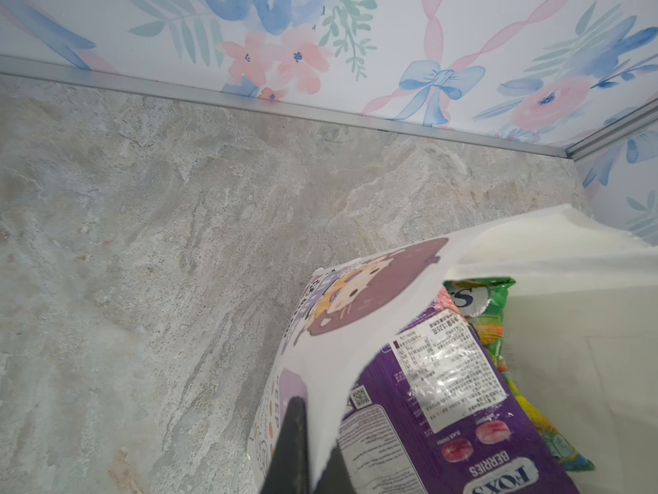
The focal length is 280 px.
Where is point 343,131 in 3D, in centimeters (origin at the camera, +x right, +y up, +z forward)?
(2.1, 17.4, 45.2)

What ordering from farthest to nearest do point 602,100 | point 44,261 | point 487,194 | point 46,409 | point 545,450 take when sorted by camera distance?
point 602,100 → point 487,194 → point 44,261 → point 46,409 → point 545,450

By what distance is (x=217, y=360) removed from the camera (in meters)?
0.29

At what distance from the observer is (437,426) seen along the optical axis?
17.8 cm

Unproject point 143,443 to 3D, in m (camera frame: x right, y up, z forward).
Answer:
(-0.175, -0.173, 0.246)

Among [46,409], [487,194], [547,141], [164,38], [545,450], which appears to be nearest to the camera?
[545,450]

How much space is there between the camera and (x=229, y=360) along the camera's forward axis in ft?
0.96

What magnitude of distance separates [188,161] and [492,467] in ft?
1.29

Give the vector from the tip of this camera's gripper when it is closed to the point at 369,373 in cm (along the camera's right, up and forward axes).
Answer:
(3.3, -2.8, 9.3)

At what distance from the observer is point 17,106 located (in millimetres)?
283

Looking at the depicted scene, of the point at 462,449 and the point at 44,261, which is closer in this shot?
the point at 462,449

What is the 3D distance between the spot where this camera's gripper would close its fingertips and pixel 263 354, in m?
0.23

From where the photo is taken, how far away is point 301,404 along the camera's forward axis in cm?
8.6

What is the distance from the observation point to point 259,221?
35.2cm

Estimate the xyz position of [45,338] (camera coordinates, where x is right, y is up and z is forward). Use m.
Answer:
(-0.265, -0.080, 0.239)

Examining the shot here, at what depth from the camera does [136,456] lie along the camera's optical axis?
0.24 m

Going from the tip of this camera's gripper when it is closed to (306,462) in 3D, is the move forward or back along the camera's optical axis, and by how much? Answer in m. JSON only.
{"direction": "back", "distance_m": 0.026}

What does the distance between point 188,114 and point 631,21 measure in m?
0.65

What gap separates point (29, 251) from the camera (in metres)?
0.25

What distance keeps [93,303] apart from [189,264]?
0.311 feet

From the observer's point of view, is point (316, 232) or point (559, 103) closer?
point (316, 232)

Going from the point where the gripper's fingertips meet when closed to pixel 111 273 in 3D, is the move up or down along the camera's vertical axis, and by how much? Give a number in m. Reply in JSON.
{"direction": "up", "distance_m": 0.026}

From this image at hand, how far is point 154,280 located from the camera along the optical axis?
0.943ft

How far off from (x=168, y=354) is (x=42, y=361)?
105mm

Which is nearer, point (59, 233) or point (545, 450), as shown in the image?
point (545, 450)

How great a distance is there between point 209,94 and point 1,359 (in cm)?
35.2

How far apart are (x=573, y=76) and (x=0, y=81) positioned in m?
0.83
